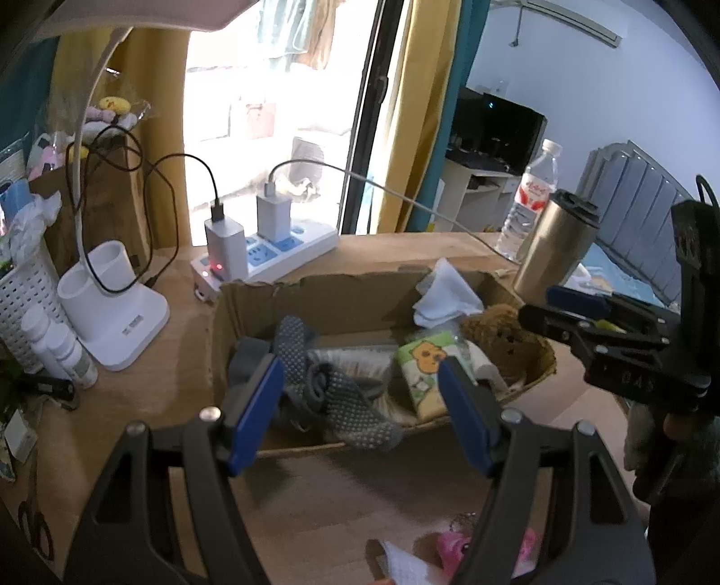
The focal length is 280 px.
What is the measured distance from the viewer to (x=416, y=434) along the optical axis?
0.197 meters

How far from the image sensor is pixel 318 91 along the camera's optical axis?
1194 millimetres

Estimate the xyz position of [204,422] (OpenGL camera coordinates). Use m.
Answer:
(-0.047, -0.041, -0.068)

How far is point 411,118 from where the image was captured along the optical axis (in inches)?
29.46

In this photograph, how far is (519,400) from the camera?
229 millimetres

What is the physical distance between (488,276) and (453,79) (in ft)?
2.998

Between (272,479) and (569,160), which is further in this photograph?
(569,160)

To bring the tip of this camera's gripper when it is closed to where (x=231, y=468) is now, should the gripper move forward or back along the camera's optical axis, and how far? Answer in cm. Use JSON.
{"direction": "back", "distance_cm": 7.1}

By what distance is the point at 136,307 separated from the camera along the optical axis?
0.717 ft

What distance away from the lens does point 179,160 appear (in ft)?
1.060

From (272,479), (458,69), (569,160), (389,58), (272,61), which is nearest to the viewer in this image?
(272,479)

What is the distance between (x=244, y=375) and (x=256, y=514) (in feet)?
0.333

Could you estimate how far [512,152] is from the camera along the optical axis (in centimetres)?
136.6

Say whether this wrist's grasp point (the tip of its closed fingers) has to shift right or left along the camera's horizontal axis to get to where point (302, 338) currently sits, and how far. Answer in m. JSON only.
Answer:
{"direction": "left", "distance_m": 0.042}

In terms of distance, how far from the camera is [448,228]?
4.075ft

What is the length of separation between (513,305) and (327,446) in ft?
0.707

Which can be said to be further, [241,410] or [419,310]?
[419,310]

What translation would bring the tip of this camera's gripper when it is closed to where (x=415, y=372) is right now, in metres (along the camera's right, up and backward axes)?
(0.041, -0.024, -0.060)

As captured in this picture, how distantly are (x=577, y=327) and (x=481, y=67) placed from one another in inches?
85.10

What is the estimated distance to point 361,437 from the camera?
0.391 ft

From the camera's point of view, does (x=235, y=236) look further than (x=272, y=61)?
No

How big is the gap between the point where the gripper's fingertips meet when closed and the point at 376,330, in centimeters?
13.9

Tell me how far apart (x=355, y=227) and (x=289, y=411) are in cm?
123.4

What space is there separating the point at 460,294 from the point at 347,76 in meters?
1.433

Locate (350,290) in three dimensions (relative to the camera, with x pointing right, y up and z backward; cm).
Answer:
(-0.7, 0.0, -22.9)

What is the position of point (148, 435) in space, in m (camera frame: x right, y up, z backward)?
(-0.066, -0.045, -0.058)

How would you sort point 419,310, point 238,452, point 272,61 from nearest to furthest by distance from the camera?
point 238,452 < point 419,310 < point 272,61
